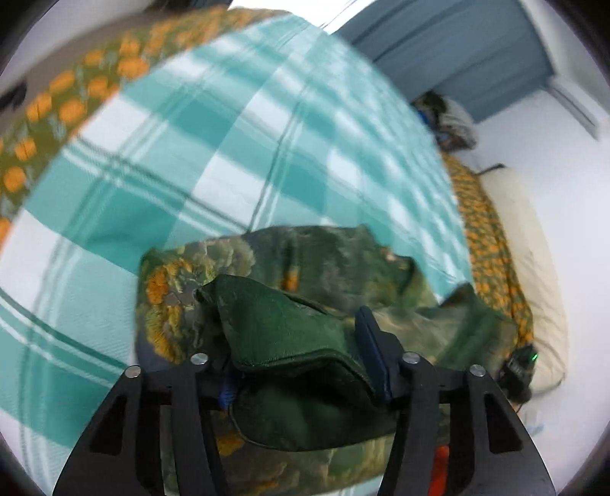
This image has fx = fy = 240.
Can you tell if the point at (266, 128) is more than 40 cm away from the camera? no
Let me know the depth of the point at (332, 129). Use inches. Maybe 16.0 in.
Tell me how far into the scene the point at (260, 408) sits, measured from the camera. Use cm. The point at (260, 408) sits about 8.1 cm away.
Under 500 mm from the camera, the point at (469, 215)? no
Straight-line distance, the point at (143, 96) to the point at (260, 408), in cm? Close to 31.7 cm.
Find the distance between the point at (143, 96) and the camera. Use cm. It's 17.8 cm away.
